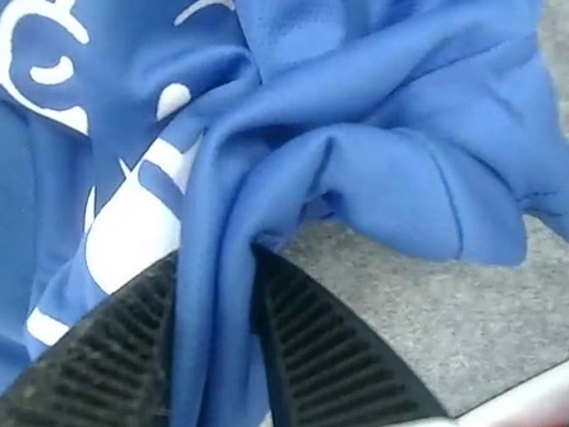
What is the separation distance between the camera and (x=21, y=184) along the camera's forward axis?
15.9 centimetres

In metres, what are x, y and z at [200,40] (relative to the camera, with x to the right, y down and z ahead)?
(-0.021, -0.043, 0.143)

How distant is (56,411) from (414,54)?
101 mm

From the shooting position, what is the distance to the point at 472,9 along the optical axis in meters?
0.129

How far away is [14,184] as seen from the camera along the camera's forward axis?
0.521 feet

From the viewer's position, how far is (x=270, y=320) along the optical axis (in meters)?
0.109

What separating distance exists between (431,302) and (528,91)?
0.081m

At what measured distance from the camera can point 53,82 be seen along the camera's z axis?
143 millimetres

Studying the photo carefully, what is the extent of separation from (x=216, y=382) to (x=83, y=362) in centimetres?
3.8

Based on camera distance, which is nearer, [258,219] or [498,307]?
[258,219]

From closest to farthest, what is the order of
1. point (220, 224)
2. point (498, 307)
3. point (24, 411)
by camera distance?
point (24, 411)
point (220, 224)
point (498, 307)

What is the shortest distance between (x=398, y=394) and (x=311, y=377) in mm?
14

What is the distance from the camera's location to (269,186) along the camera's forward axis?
124 mm

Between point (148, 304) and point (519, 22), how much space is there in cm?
10.2

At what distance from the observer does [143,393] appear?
0.294ft

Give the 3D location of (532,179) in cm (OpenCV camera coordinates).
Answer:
(5.9, -0.8, 14.3)

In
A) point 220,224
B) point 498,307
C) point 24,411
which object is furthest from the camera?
point 498,307

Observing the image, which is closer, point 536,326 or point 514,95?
point 514,95

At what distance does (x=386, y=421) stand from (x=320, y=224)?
0.313 feet

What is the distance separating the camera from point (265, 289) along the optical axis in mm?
118

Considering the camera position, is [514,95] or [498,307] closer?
[514,95]

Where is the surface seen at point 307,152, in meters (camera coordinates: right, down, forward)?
(0.005, -0.013, 0.124)

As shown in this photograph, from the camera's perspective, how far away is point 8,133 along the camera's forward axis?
0.154 metres
